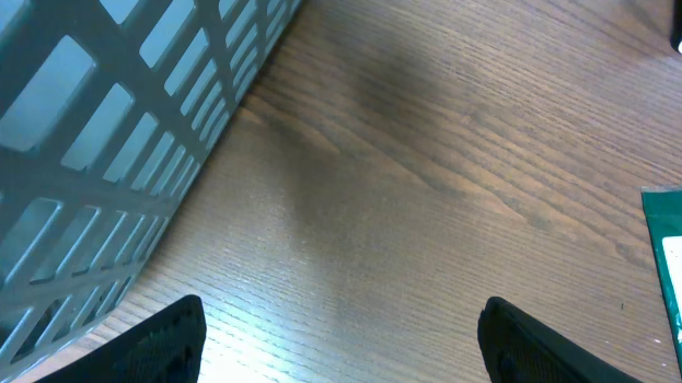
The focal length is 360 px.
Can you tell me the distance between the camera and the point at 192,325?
0.300 feet

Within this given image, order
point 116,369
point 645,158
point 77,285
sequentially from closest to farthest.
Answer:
point 116,369 → point 77,285 → point 645,158

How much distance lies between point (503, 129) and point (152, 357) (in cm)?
29.6

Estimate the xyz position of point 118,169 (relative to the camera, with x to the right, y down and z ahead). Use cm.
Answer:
(-9.1, -0.9, 14.4)

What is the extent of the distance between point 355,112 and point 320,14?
9.0cm

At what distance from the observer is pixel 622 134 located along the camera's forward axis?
308 mm

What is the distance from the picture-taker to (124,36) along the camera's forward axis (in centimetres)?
10.9

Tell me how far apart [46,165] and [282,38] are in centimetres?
22.2

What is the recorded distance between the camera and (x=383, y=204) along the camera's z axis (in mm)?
274

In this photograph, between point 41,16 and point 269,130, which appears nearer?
point 41,16

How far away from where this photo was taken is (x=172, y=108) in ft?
0.542

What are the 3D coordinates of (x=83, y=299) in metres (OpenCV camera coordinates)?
(-0.126, 0.053, 0.172)

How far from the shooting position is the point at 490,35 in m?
0.310

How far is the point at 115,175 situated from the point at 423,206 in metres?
0.206

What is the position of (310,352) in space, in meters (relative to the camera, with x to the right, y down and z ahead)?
(-0.022, 0.114, 0.250)

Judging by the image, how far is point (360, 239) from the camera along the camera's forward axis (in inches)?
10.51

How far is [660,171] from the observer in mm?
306

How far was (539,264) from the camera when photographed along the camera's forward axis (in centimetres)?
27.9

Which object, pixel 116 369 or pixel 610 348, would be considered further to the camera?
pixel 610 348

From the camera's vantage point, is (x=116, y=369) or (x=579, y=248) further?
(x=579, y=248)

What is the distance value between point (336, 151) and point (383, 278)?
10.2 cm

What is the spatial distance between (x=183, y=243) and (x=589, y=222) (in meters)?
0.319

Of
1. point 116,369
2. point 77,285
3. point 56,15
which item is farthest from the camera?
point 77,285
